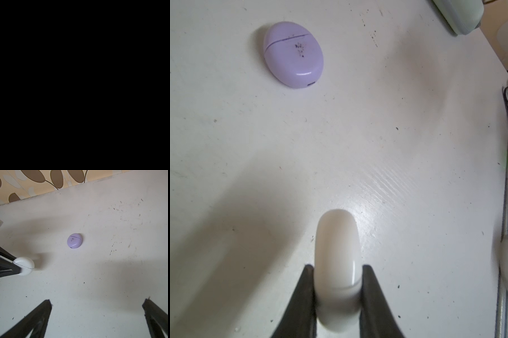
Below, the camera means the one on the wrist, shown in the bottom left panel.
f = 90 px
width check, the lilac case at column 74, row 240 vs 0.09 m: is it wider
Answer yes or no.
no
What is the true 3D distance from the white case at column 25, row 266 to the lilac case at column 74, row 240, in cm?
14.3 cm
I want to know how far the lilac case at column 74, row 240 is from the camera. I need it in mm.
292 mm
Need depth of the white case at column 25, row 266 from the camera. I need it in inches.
9.6 in
